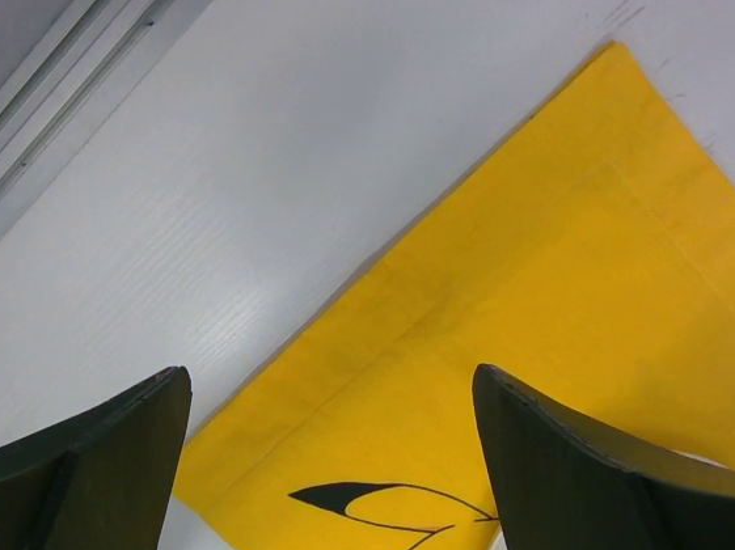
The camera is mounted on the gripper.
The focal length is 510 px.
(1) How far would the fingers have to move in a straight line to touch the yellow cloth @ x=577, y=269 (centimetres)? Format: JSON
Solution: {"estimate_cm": 22.2}
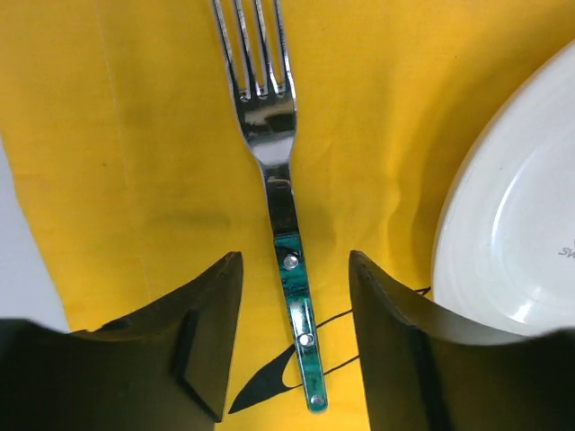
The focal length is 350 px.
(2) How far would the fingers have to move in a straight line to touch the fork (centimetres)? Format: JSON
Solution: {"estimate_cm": 6.4}
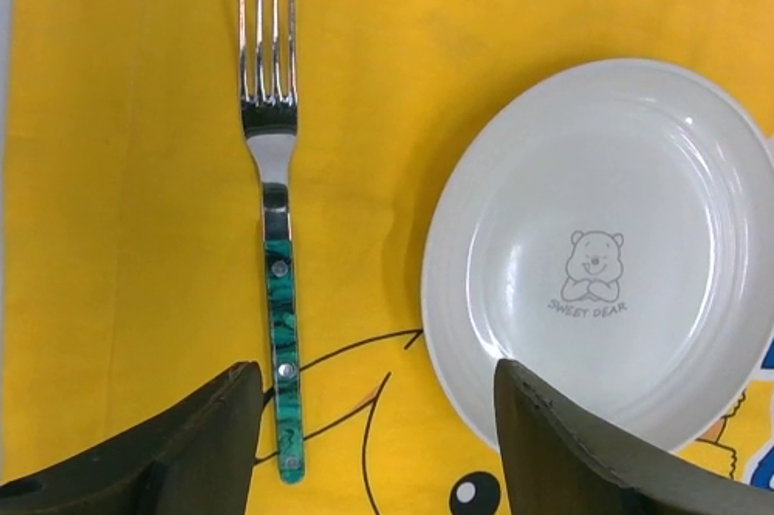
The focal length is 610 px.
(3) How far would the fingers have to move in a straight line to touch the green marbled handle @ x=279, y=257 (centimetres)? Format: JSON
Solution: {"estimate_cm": 12.2}
